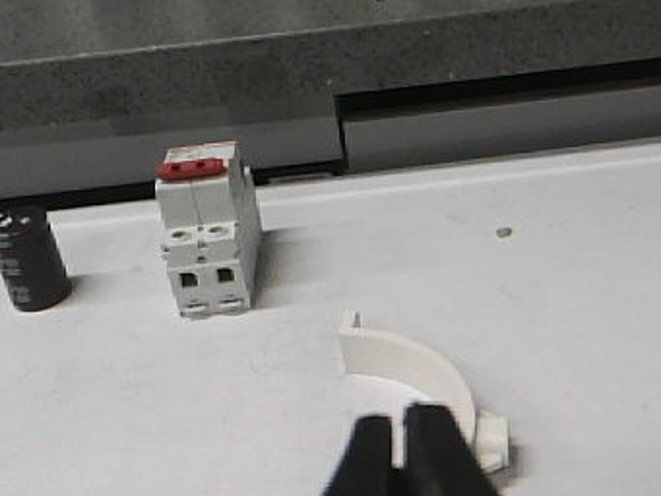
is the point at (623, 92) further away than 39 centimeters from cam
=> yep
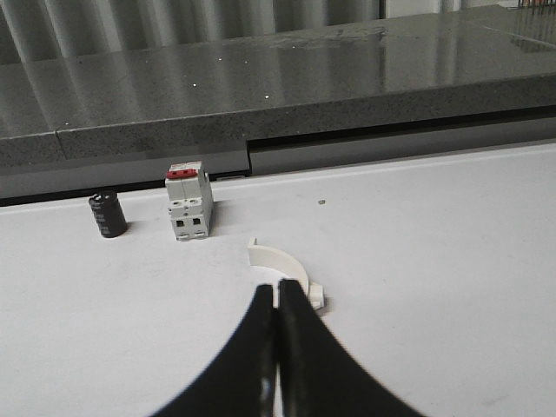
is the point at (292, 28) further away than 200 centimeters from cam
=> nope
